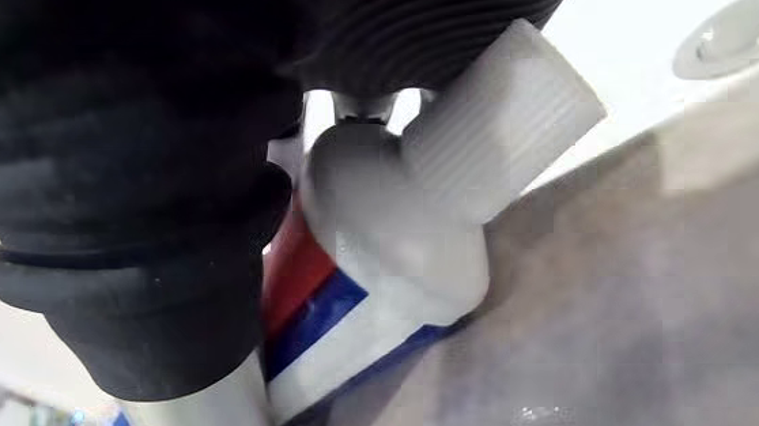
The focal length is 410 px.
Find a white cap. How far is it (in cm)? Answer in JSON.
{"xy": [518, 105], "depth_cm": 7.1}
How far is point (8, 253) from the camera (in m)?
0.062
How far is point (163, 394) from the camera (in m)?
0.076
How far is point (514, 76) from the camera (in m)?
0.069
